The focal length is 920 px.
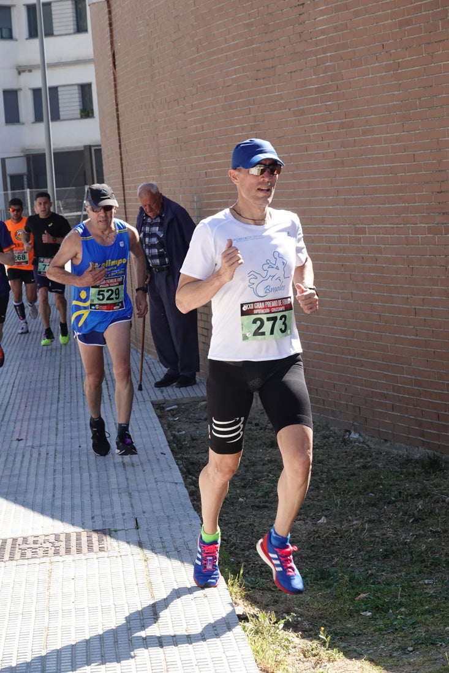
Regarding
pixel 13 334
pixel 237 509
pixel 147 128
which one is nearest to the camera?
pixel 237 509

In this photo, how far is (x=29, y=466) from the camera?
7367 mm

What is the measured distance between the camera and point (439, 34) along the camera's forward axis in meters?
6.33

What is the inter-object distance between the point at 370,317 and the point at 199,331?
3.49 meters

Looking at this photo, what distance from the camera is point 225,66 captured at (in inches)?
353

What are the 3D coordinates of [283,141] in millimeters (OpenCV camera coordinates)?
(520, -1732, 8141)

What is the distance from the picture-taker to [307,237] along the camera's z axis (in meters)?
8.08

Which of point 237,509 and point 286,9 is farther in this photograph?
point 286,9

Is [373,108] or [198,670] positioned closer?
[198,670]

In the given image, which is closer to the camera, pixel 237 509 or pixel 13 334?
pixel 237 509

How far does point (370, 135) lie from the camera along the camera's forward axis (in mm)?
7105

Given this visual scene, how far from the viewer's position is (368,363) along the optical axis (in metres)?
7.55

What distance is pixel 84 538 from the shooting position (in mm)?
5562

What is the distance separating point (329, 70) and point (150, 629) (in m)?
4.87

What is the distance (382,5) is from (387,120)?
0.83 metres

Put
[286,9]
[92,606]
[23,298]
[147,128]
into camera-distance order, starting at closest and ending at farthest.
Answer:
1. [92,606]
2. [286,9]
3. [147,128]
4. [23,298]

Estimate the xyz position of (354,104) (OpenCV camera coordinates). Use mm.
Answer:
(1018, -1823, 7215)

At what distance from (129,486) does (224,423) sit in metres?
2.36

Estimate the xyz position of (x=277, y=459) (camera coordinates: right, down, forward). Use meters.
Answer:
(0.43, 1.00, 7.45)

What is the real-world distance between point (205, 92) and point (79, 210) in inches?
1102

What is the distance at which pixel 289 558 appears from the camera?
4.57m

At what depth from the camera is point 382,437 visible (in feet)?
24.6

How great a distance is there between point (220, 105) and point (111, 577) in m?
5.62
